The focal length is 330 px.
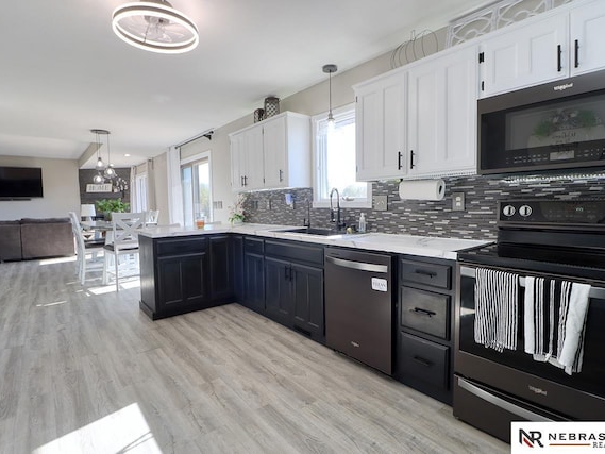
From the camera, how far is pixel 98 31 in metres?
2.35

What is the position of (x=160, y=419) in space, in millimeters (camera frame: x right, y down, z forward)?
(-784, 1056, 1806)

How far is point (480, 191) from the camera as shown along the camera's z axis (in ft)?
7.31

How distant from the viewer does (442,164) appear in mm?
2129

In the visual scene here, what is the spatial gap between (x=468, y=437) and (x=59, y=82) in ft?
14.5

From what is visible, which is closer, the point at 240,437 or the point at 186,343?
the point at 240,437

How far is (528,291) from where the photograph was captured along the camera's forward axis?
1454 millimetres

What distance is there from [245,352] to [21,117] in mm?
4727

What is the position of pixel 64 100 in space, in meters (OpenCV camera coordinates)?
(-2.82, -1.50, 3.86)

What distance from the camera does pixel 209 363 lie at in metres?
2.43

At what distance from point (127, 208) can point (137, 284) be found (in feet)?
19.7

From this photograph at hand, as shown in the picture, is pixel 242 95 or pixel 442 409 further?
pixel 242 95

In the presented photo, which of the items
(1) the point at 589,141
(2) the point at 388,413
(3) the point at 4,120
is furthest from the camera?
(3) the point at 4,120

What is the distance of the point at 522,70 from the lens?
1.77m

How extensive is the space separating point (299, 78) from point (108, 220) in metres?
5.26

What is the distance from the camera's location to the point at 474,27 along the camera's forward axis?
2277 mm

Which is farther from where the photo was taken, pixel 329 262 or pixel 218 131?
pixel 218 131

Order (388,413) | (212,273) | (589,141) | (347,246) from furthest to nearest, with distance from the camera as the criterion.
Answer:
(212,273) → (347,246) → (388,413) → (589,141)

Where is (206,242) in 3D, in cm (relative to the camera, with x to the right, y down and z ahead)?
(-103, 17, 353)

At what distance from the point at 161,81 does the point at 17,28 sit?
47.3 inches

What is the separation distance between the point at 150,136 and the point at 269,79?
11.3ft

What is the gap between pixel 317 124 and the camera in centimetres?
350

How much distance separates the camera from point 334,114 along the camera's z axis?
3.29 metres
